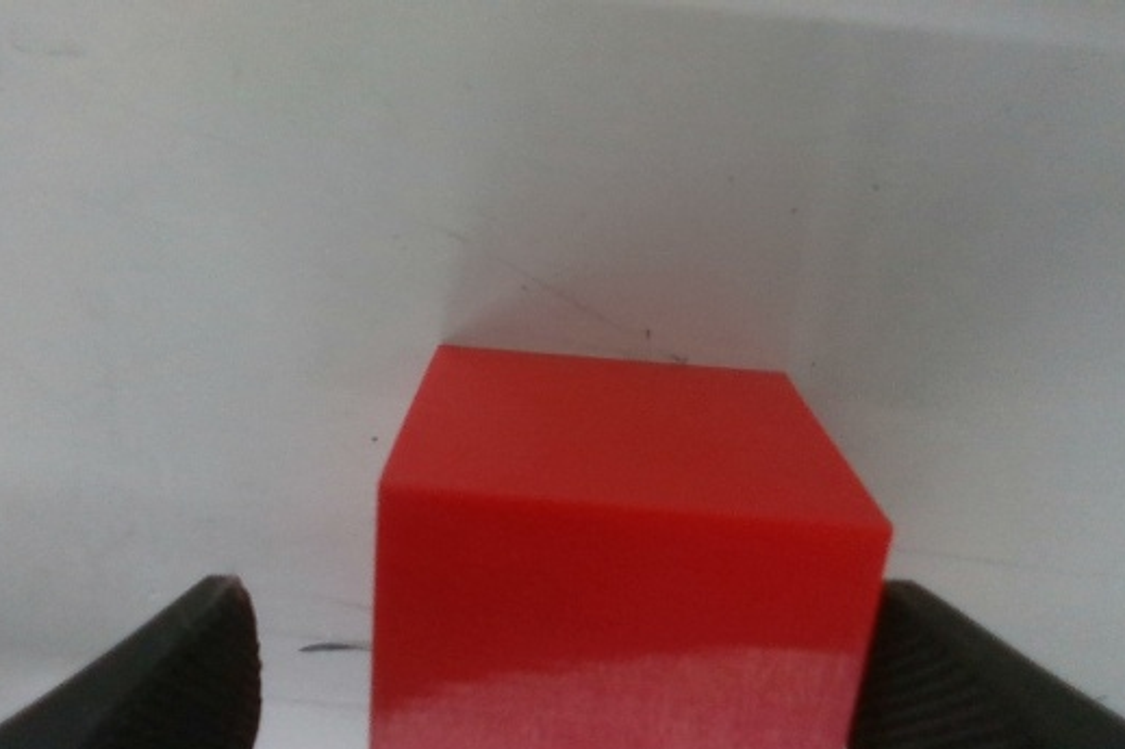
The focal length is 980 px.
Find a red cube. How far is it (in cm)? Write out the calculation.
Pixel: (626, 541)
Endpoints: (377, 562), (881, 579)
Apparent span = sqrt((881 - 377)^2 + (579 - 562)^2) = 504 px
Actual span: about 5.3 cm
Depth = focal length * actual span / apparent span = 980 * 5.3 / 504 = 10.3 cm
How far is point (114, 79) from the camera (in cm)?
14.3
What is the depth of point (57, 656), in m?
0.175
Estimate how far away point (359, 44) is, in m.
0.139
